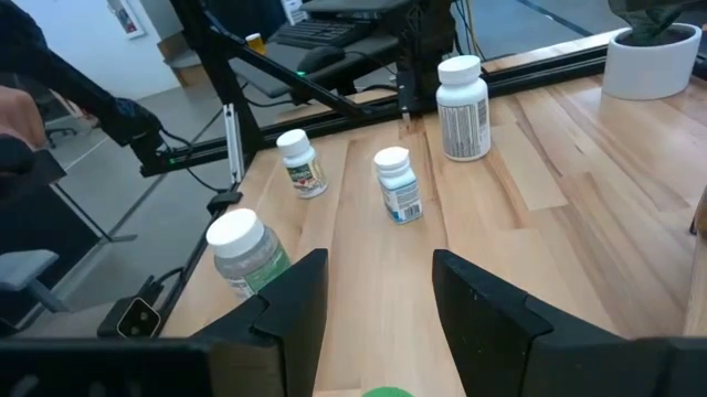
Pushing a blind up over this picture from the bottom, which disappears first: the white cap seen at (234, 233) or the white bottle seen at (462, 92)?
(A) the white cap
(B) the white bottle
A

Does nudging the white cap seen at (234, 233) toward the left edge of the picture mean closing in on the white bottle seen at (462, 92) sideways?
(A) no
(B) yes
A

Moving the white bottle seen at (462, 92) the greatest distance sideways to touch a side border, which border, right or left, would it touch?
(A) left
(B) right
A

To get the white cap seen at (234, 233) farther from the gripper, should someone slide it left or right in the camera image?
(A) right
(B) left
B

